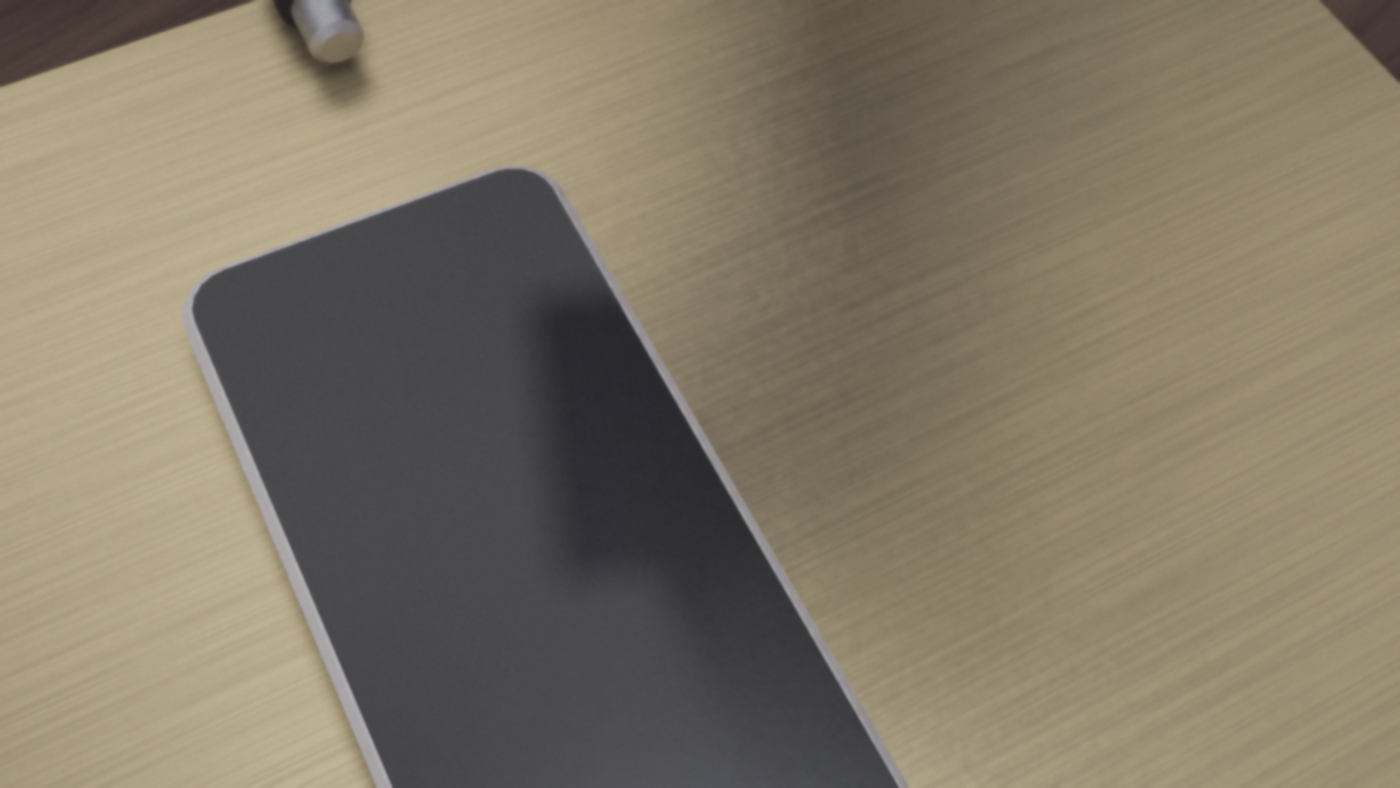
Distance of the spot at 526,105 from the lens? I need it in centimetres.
about 33.3cm
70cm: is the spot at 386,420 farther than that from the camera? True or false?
false
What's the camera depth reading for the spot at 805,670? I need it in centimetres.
about 26.5cm
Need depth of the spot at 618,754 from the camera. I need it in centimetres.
about 25.7cm
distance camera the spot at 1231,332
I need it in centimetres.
about 31.2cm
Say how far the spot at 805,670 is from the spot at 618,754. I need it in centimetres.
about 3.3cm
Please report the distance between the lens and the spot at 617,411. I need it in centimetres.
about 28.8cm
